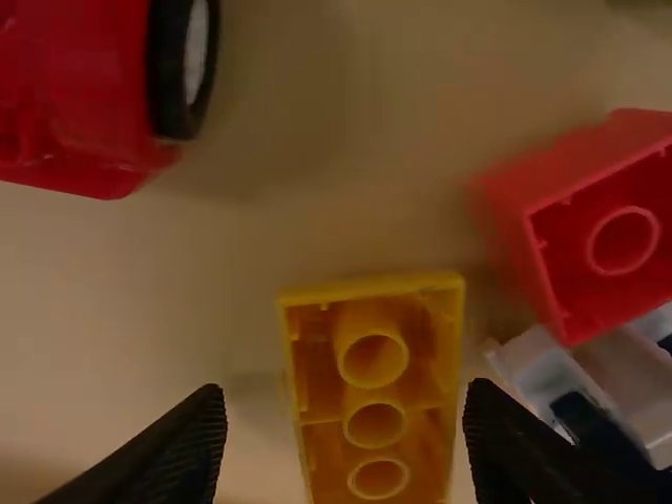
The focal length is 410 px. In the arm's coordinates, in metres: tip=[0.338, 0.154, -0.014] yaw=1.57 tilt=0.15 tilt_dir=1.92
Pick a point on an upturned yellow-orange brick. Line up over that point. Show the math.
Upturned yellow-orange brick: pixel (375, 428)
Where the gripper would land: (347, 404)
Error right in the image ≈ 0.004 m
Error up in the image ≈ 0.003 m
Image right, in the arm's axes = (cos(yaw), sin(yaw)) = (cos(1.57), sin(1.57)) = (0.001, 1.000)
Image up, in the arm's axes = (-sin(yaw), cos(yaw)) = (-1.000, 0.001)
Move = error right × image right + error up × image up = 0.004 × (0.001, 1.000) + 0.003 × (-1.000, 0.001) = (-0.003, 0.004) m
Goal = tip + move = (0.338, 0.154) + (-0.003, 0.004) = (0.335, 0.158) m
Length of the move = √((-0.003)² + 0.004²) = 0.005 m
Lined up before the move (within 0.02 m)? 0.005 < 0.02, so yes
